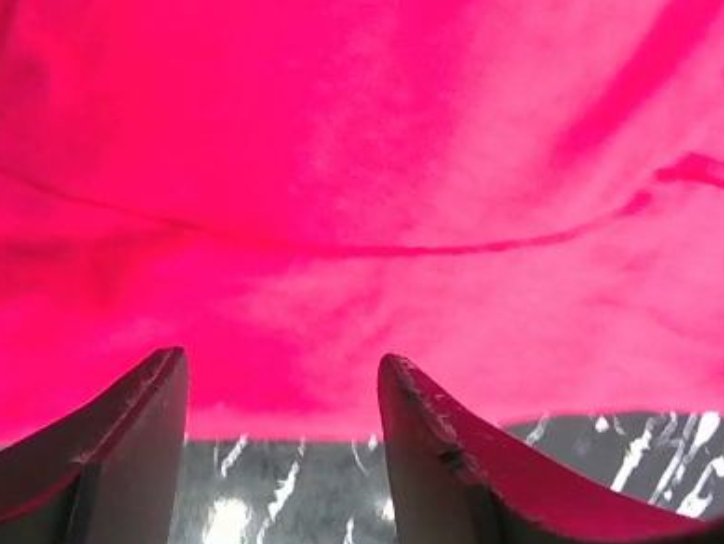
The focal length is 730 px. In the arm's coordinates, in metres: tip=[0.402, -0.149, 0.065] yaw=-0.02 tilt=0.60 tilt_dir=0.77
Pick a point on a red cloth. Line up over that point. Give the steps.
Red cloth: at (505, 101)
Going straight down, the gripper lands at: (213, 287)
Gap right in the image ≈ 0.085 m
Gap up in the image ≈ 0.040 m
Image right, in the arm's axes = (cos(yaw), sin(yaw)) = (cos(-0.02), sin(-0.02)) = (1.000, -0.020)
Image up, in the arm's axes = (-sin(yaw), cos(yaw)) = (0.020, 1.000)
Move = gap right × image right + gap up × image up = 0.085 × (1.000, -0.020) + 0.040 × (0.020, 1.000) = (0.086, 0.038) m
New position = tip + move = (0.402, -0.149) + (0.086, 0.038) = (0.488, -0.111) m
Length of the move = √(0.086² + 0.038²) = 0.094 m
Lined up to begin with (within 0.02 m)? 0.094 ≥ 0.02, so no
